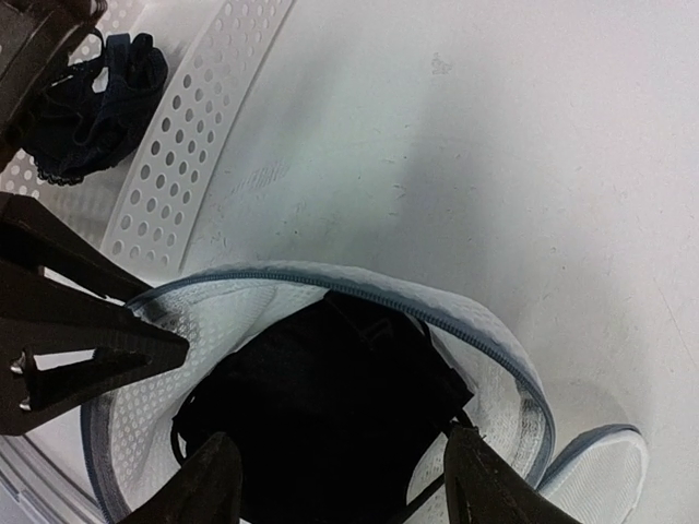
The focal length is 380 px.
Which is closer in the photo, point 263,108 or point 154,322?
point 154,322

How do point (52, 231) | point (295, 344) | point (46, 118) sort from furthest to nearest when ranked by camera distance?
point (46, 118) > point (295, 344) > point (52, 231)

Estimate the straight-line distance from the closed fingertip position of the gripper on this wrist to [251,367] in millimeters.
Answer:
92

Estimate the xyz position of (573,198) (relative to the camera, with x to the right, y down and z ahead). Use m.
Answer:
(0.149, -0.042, 0.207)

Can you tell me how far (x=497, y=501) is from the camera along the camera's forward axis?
0.061m

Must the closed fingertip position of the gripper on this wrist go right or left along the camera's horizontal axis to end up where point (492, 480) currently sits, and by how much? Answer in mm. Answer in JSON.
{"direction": "right", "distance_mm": 31}

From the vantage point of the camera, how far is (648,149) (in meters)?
0.200

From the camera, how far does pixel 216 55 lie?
206 millimetres

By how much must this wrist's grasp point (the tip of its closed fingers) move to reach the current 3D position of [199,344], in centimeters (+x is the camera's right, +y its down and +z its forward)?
(-5.8, -1.9, 4.7)

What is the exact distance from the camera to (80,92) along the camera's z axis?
0.763 feet

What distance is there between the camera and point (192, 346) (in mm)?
139

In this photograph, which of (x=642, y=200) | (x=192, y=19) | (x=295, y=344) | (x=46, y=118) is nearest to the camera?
(x=295, y=344)

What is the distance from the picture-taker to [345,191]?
0.773 feet

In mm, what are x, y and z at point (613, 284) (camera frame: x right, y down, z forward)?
(171, 13, 195)

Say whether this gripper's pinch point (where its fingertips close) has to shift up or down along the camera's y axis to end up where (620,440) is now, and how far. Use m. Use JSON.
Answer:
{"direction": "down", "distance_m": 0.041}

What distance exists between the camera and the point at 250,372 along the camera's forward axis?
0.571 feet

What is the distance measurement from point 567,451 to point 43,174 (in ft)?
1.261

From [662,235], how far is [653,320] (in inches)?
2.31

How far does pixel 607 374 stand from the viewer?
0.187 meters

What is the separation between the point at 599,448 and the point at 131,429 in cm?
21.0

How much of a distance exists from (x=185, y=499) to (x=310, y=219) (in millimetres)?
192

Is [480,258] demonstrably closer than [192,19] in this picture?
Yes

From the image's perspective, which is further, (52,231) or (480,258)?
(480,258)

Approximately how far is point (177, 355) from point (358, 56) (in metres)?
0.237

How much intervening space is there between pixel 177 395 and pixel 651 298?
279mm

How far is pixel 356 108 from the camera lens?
24.4 cm

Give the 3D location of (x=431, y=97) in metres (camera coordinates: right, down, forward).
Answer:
(0.061, -0.113, 0.235)
